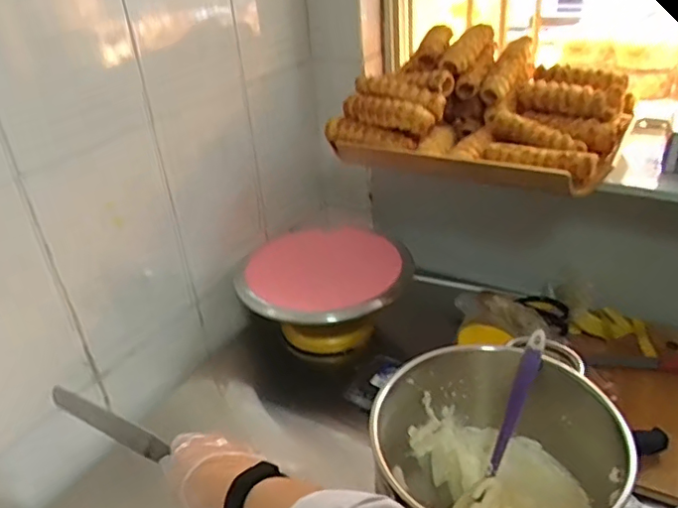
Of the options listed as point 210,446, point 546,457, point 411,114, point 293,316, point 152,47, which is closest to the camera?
point 210,446

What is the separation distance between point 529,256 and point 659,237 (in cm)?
21.8

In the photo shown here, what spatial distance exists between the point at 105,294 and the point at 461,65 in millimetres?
617

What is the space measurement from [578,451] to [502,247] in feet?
1.468

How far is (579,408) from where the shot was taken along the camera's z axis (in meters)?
0.584

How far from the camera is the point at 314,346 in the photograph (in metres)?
0.983

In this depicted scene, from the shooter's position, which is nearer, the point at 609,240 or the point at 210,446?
the point at 210,446

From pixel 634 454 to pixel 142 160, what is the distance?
664 millimetres

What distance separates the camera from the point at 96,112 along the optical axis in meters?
0.696

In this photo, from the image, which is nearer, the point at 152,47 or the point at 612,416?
the point at 612,416

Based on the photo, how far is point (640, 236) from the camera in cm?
83.4

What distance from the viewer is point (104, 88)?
0.697 m

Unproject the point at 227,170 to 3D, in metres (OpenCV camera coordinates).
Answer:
(-0.180, -0.136, 0.929)

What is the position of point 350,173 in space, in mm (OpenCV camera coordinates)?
(23, -154, 1090)

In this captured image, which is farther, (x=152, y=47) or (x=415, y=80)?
(x=415, y=80)

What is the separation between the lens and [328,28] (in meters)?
1.012

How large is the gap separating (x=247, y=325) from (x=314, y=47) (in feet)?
1.723

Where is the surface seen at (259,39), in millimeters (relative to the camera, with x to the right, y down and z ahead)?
(-126, -340, 907)

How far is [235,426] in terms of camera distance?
103.8cm

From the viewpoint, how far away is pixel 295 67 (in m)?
1.038

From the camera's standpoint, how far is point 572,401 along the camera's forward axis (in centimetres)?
59.3

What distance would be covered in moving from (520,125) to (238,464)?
61.0 centimetres

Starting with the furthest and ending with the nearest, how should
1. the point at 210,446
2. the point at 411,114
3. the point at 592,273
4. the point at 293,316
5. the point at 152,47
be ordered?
the point at 592,273, the point at 293,316, the point at 411,114, the point at 152,47, the point at 210,446
